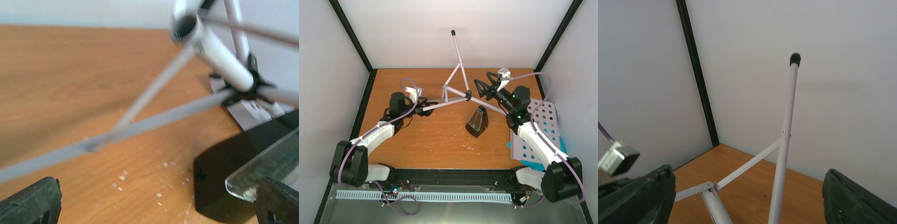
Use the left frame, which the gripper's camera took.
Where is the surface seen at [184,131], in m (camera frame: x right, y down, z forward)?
(0.071, 0.040, 0.433)

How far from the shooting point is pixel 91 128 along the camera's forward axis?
34.2 cm

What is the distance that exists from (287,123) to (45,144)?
309 millimetres

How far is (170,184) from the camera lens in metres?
0.336

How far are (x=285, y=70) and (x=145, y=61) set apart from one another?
0.452 metres

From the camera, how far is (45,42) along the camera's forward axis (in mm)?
427

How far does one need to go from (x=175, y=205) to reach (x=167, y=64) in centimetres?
38.0

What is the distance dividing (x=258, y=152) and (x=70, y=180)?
0.791 ft

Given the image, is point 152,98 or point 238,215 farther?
point 152,98

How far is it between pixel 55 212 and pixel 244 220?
328 millimetres

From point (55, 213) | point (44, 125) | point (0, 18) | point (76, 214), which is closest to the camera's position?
point (55, 213)

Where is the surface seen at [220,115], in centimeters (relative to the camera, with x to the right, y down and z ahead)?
(17.4, 0.8, 53.1)

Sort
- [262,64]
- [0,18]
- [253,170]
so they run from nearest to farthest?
1. [253,170]
2. [0,18]
3. [262,64]

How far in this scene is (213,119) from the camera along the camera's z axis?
50.7 centimetres

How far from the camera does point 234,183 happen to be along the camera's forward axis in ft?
0.958

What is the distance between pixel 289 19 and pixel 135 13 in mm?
456

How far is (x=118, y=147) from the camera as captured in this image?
0.341m

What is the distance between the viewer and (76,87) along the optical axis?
385 mm

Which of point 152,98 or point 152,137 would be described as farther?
point 152,98

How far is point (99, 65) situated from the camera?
1.490ft

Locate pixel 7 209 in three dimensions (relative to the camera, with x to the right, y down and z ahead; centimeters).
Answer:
(-4.3, 2.9, 6.5)

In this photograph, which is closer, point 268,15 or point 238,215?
point 238,215

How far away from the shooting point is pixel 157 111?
17.27 inches
